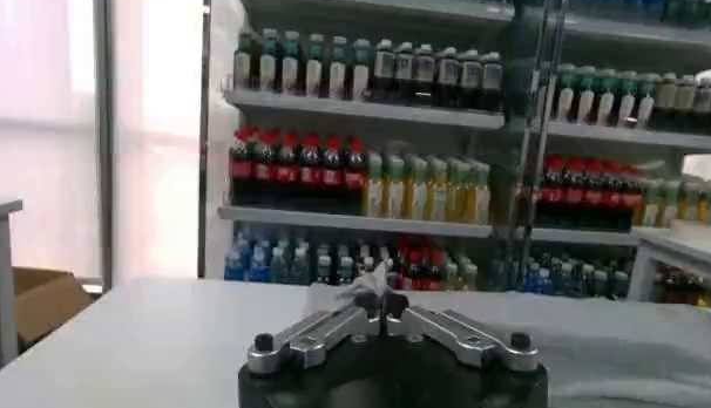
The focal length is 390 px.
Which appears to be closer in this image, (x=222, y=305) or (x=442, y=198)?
(x=222, y=305)

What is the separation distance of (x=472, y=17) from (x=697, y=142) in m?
0.89

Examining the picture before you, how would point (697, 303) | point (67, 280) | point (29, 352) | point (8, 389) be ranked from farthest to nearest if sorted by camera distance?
point (67, 280)
point (697, 303)
point (29, 352)
point (8, 389)

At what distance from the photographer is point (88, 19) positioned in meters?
1.68

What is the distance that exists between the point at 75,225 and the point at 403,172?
159.8cm

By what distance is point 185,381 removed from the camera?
0.30 m

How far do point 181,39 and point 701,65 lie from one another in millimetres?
2181

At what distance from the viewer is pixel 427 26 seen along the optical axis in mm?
1368

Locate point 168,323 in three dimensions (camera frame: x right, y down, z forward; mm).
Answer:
(-186, 118, 383)

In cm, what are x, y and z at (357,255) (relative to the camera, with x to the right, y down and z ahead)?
(0.6, 18.1, 137.2)

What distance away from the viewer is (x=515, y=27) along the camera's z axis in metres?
1.25

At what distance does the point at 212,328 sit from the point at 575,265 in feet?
4.49

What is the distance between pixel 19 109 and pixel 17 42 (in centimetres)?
28.3

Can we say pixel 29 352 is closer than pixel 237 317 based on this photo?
Yes

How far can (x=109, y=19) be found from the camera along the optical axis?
1.67m

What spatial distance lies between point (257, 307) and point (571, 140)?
5.218 ft

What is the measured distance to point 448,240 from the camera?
149.1 centimetres

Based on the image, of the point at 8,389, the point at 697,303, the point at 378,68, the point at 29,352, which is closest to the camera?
the point at 8,389

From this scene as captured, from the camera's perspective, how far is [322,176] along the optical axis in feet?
4.05

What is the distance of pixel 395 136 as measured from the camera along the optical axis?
5.147ft

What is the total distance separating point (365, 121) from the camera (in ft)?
5.02

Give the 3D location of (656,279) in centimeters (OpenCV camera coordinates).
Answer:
(109.3, 27.5, 138.9)
